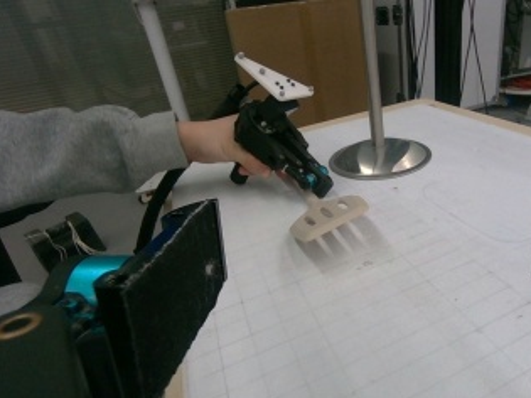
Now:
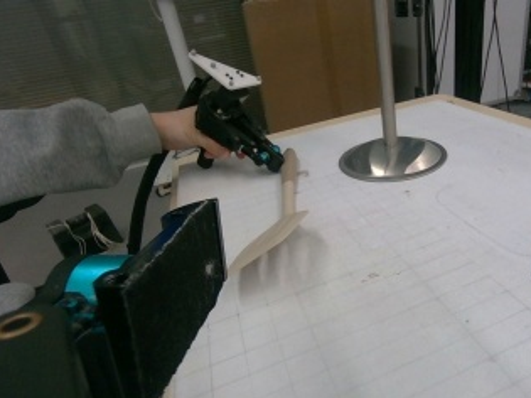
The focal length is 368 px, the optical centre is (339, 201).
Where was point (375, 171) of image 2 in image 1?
[363, 170]
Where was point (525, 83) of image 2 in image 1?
[502, 89]
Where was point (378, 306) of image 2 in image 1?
[374, 289]
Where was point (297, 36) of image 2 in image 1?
[280, 43]
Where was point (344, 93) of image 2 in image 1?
[328, 99]
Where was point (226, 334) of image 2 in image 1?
[232, 320]
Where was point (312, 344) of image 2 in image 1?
[314, 325]
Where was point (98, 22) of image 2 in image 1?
[77, 28]
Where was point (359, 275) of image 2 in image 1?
[355, 263]
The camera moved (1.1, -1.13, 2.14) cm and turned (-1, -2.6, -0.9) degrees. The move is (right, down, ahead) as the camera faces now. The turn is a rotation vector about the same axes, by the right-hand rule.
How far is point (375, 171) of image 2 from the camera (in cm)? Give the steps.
Same point in image 1: (363, 170)
Lens distortion: small
With the camera's turn undone = (363, 170) rotated by (1, 2.6, 0.9) degrees = (380, 164)
Parallax in y = 164 − 171 = -7 px, too small to triangulate
Depth ≈ 46.6 cm
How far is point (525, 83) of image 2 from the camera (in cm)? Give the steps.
Same point in image 1: (502, 89)
Lens distortion: small
With the camera's turn undone = (502, 89) rotated by (1, 2.6, 0.9) degrees = (525, 82)
Parallax in y = 82 − 83 = -1 px, too small to triangulate
Depth ≈ 246.0 cm
